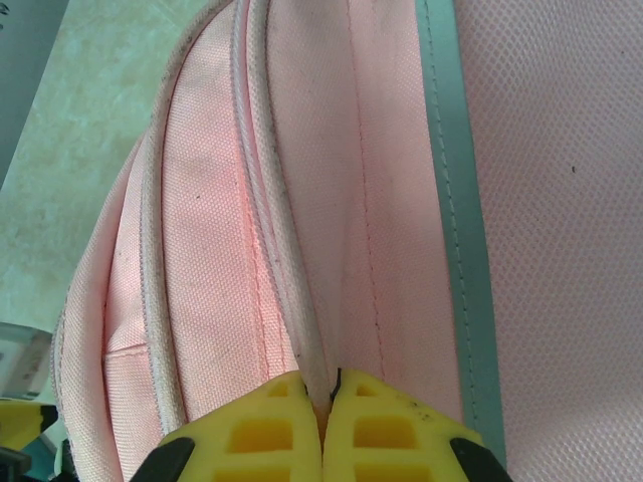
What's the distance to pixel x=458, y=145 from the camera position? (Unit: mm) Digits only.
93

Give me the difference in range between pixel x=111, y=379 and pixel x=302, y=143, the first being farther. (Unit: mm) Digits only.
34

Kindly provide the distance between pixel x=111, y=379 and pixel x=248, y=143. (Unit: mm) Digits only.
88

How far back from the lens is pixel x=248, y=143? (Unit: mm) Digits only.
85

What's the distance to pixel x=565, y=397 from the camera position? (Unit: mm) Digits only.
90

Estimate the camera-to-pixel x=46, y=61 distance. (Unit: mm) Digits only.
539

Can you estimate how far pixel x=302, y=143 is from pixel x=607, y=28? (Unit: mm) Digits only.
78

